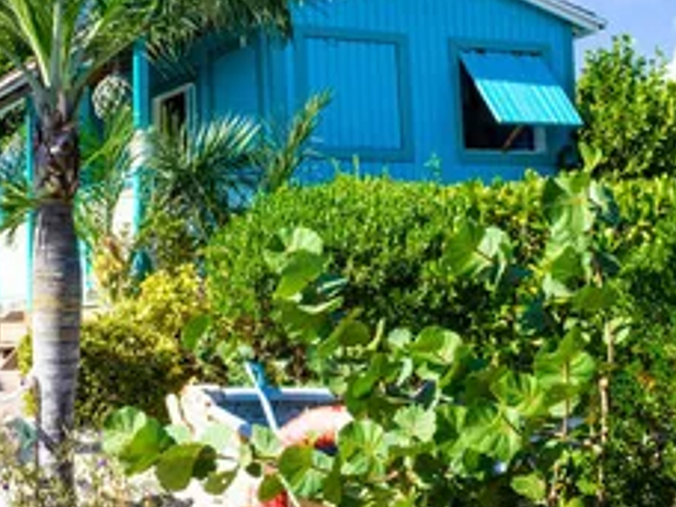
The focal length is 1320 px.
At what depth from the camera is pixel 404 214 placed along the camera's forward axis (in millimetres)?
10105

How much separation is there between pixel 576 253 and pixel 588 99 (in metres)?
11.8

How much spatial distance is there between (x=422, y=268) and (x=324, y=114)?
517 centimetres

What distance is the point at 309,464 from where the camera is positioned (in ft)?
15.5

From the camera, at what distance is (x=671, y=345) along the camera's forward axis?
5.16 m

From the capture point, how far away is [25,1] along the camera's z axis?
23.6 ft

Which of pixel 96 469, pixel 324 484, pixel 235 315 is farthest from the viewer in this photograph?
pixel 235 315

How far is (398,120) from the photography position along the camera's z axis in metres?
15.2

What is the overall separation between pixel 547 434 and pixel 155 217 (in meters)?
8.55

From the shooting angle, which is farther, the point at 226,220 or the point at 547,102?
the point at 547,102

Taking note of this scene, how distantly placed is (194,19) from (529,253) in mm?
3547

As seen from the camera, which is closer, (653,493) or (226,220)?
(653,493)

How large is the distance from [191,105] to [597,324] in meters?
11.4

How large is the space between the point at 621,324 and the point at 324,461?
130 centimetres

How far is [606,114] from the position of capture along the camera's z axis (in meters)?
15.9

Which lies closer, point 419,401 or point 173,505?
point 419,401

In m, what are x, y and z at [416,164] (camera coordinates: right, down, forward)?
(0.91, -1.04, 15.40)

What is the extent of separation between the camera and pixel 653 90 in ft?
52.6

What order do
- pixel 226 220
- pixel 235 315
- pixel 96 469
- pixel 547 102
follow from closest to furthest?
pixel 96 469 → pixel 235 315 → pixel 226 220 → pixel 547 102

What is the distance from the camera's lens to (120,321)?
10.4 m

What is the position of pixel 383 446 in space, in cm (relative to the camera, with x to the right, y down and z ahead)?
(16, 67, 474)

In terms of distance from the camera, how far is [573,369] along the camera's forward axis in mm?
4750

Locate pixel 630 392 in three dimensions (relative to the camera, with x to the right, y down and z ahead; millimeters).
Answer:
(1145, 540, 5287)
